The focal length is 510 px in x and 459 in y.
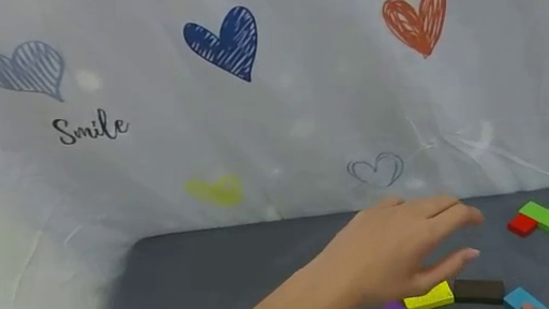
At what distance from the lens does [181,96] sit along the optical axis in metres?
0.636

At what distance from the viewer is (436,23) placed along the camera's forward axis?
1.809 feet

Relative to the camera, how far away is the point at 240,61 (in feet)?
1.925

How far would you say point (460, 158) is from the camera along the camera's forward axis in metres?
0.667

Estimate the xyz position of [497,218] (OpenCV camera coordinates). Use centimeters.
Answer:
(31.3, 9.5, 67.6)

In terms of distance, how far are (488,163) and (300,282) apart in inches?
15.80

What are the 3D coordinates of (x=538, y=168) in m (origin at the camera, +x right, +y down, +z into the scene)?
(0.375, 0.014, 0.679)

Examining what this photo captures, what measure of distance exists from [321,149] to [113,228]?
0.325 metres

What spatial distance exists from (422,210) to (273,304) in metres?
0.153

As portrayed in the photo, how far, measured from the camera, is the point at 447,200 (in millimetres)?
444

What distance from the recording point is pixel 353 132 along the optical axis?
0.661 m

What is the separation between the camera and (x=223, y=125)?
0.662m

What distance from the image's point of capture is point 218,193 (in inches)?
29.32

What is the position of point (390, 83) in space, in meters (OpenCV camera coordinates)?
(0.134, -0.092, 0.598)

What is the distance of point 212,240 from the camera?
2.880 feet
